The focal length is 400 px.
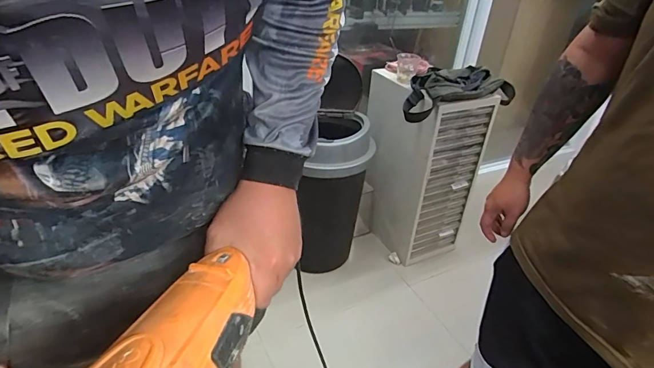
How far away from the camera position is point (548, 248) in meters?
0.66

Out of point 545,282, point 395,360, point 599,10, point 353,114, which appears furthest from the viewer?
point 353,114

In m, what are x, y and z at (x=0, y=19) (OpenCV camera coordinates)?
(-0.150, -0.076, 0.185)

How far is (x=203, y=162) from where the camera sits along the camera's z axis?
0.37 meters

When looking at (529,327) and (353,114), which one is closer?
(529,327)

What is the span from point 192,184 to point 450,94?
1106 millimetres

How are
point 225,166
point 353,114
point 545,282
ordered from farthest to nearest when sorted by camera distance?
1. point 353,114
2. point 545,282
3. point 225,166

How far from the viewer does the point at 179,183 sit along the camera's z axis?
14.17 inches

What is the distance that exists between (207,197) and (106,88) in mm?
181

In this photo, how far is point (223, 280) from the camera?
0.36 meters

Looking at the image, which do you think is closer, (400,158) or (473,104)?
(473,104)

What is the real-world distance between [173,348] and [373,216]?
157.2 centimetres

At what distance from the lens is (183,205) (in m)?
0.38

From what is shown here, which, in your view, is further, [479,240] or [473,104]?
[479,240]

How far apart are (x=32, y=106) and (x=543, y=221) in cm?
72.9

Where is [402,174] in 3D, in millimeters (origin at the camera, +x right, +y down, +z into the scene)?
(293, -39, 1562)

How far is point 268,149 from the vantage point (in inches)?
16.48

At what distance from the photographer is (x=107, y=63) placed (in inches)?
8.97

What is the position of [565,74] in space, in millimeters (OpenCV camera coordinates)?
(384, -178, 651)

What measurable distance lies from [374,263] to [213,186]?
1.41 m

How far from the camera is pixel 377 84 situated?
5.321 feet

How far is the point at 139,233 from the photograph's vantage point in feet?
1.22

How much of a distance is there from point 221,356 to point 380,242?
1537 millimetres
